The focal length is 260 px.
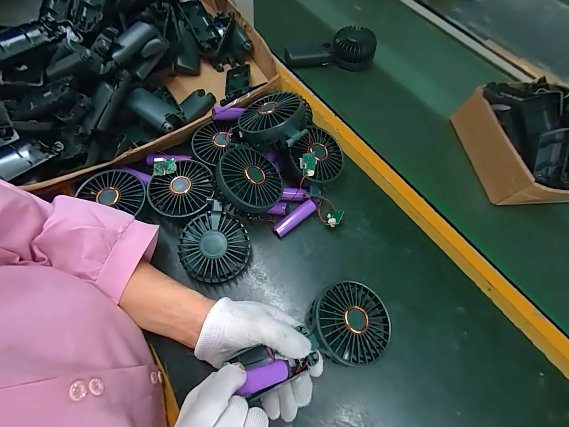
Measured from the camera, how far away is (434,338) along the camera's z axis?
12.69 inches

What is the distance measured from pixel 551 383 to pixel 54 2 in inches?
34.04

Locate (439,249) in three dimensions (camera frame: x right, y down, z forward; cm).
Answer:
(21.9, 5.1, 37.1)

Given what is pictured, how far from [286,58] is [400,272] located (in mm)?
450

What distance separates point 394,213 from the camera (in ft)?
1.286

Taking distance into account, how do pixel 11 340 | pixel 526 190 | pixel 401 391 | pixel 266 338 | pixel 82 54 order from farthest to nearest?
pixel 526 190
pixel 82 54
pixel 401 391
pixel 266 338
pixel 11 340

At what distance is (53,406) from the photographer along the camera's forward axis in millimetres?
169

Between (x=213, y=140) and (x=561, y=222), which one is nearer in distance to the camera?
(x=213, y=140)

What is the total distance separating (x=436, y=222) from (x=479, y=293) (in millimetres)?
106

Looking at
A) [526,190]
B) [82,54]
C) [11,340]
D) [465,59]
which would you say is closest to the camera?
[11,340]

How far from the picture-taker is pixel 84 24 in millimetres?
391

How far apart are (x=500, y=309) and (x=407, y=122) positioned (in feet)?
1.128

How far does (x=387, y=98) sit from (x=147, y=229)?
47.3cm

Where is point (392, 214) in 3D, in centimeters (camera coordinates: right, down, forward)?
(16.1, 0.1, 39.1)

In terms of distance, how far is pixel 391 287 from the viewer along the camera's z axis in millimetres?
348

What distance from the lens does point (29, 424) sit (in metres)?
0.159

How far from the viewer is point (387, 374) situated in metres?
0.303

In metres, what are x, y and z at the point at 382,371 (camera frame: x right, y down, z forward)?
(0.113, 0.182, 0.304)

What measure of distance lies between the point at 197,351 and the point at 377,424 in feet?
0.688

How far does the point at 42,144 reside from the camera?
14.07 inches

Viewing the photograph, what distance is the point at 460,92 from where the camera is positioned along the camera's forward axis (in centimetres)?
65.3

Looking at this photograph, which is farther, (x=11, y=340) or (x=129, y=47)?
(x=129, y=47)

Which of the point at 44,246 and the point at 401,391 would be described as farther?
the point at 401,391
